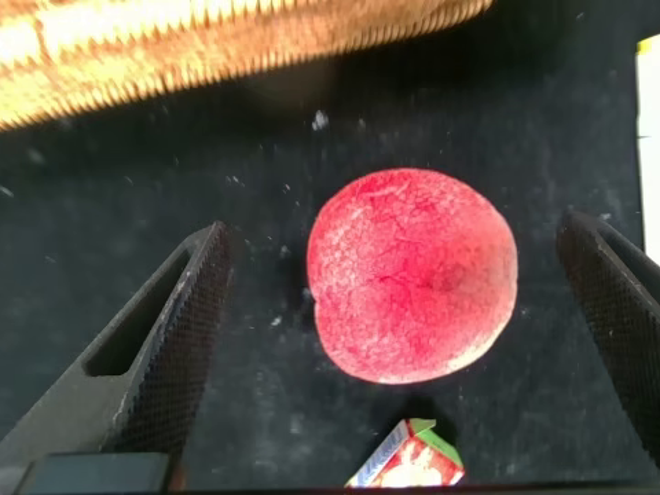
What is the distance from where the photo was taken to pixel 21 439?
0.07 meters

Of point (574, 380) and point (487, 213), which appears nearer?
point (487, 213)

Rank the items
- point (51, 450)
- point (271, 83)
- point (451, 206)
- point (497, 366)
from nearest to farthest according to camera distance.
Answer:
point (51, 450), point (451, 206), point (271, 83), point (497, 366)

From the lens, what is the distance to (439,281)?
0.11 meters

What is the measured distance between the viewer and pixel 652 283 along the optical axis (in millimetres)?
87

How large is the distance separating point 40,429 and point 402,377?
8.6cm

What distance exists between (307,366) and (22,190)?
12.5cm

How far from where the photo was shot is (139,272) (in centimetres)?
17.5

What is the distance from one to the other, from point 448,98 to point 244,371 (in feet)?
0.45

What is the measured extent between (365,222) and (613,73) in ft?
0.43

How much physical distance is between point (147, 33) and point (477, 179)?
126mm

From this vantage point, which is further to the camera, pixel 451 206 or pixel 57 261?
pixel 57 261

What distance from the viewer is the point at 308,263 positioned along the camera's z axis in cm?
13.5

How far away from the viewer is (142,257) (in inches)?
6.84

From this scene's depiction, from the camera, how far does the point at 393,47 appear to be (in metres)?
0.16

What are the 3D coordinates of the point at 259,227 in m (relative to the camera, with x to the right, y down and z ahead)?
(-0.027, -0.008, 0.174)

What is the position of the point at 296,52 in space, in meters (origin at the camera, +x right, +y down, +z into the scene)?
(-0.011, -0.068, 0.155)

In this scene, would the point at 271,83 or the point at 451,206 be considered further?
the point at 271,83

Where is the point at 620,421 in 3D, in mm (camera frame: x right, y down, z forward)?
(135, 81, 197)

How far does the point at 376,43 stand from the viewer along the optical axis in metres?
0.16

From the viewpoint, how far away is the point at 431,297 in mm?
110

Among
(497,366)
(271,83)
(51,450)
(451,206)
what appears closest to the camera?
(51,450)

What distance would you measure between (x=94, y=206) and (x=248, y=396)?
9.5 cm
